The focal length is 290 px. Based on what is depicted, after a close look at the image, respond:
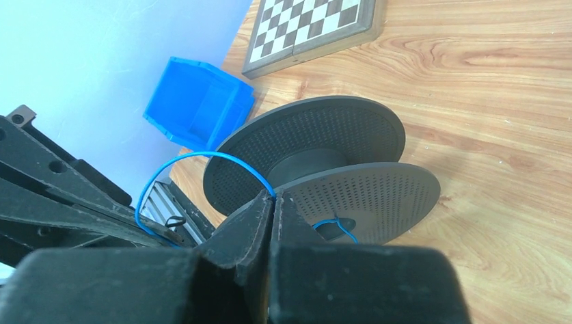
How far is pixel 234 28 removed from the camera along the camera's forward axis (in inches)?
29.16

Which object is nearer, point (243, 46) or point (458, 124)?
point (458, 124)

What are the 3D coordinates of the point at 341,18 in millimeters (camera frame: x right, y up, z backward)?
(84, 218, -442)

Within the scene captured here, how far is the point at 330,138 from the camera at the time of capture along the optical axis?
245 mm

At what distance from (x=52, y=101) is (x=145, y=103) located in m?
0.174

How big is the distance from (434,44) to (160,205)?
0.647 metres

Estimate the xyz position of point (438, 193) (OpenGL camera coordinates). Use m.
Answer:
(0.122, -0.025, -0.233)

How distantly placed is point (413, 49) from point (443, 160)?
156mm

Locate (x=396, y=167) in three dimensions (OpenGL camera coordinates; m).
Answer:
(0.071, -0.003, -0.189)

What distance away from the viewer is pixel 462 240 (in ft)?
0.891

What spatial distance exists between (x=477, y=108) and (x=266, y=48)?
385 mm

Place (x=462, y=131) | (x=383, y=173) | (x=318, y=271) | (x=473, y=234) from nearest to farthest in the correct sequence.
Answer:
(x=318, y=271) < (x=383, y=173) < (x=473, y=234) < (x=462, y=131)

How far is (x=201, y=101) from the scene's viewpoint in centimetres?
71.5

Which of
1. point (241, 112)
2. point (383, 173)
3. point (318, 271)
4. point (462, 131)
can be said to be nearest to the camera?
point (318, 271)

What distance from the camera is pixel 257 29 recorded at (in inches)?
23.71

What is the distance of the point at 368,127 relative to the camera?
9.69 inches

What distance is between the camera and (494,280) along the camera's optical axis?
0.811 feet

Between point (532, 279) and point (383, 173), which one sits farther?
point (532, 279)

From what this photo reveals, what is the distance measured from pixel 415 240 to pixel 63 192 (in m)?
0.298

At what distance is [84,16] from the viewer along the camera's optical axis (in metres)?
0.562

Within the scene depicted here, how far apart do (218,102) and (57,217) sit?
53.8 cm

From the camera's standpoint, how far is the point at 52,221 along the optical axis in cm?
15.4

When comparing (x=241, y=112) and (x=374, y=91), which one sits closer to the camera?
(x=374, y=91)
